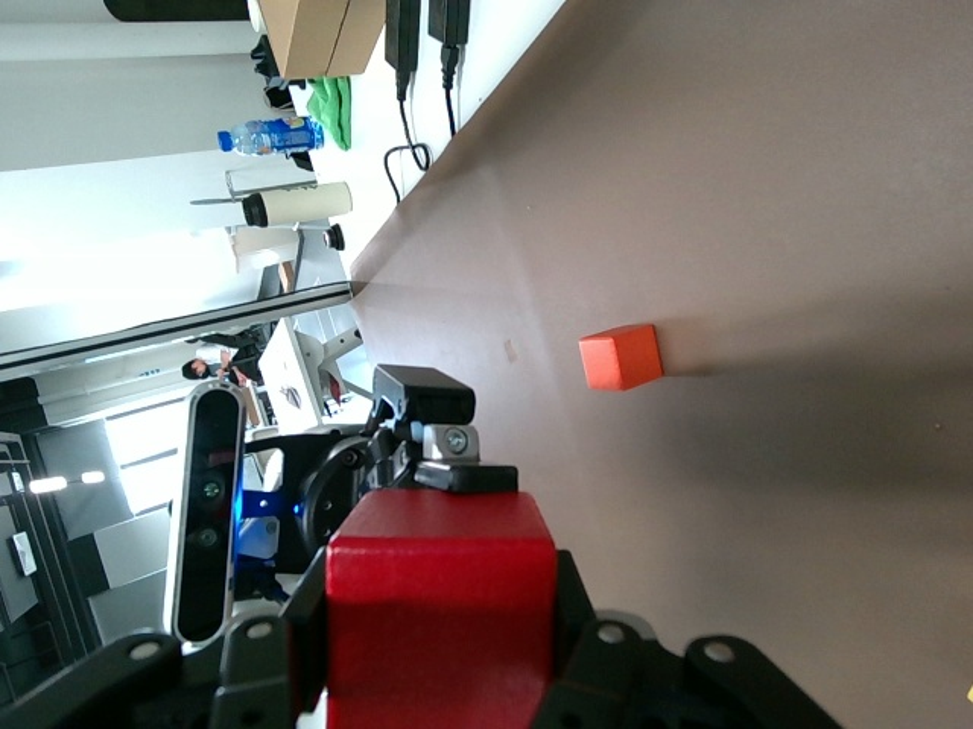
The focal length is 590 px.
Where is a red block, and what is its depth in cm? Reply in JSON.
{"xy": [441, 580], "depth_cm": 13.3}
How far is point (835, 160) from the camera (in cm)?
35.5
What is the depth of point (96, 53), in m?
2.388
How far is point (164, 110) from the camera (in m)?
2.413
